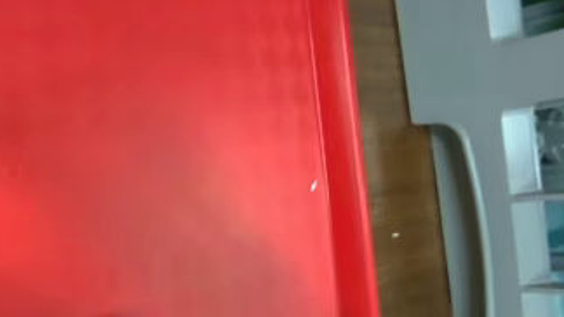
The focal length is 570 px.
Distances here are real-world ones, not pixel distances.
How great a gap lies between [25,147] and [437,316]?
280mm

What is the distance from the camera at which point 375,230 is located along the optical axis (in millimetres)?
337

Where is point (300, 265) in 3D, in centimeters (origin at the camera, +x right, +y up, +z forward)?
(0.8, -5.5, 28.8)

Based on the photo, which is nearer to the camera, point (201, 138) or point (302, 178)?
point (201, 138)

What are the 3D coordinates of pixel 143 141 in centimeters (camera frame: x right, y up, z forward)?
(-5.8, 0.7, 23.3)

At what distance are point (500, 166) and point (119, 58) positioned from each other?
22.3 cm

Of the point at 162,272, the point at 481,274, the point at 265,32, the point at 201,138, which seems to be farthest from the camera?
the point at 481,274

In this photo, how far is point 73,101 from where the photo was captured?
0.21 m

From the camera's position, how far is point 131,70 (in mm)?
232

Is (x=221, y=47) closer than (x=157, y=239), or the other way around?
(x=157, y=239)

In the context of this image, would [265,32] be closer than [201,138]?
No

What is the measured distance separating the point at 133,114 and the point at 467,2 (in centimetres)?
21.5

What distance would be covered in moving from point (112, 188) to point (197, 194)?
0.04 m

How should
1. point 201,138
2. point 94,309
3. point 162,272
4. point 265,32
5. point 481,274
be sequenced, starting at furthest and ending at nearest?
point 481,274, point 265,32, point 201,138, point 162,272, point 94,309

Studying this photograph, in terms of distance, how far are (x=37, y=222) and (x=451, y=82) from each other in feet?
0.83

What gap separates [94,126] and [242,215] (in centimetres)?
8.3

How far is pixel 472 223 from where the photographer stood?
0.36 meters

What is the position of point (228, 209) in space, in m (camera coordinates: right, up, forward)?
(-0.025, -0.024, 0.260)

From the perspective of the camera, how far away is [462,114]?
1.154 ft

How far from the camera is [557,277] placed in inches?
12.95

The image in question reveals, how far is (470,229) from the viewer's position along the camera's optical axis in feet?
1.19

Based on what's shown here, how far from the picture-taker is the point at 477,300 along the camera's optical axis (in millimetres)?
360

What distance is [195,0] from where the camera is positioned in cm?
25.9
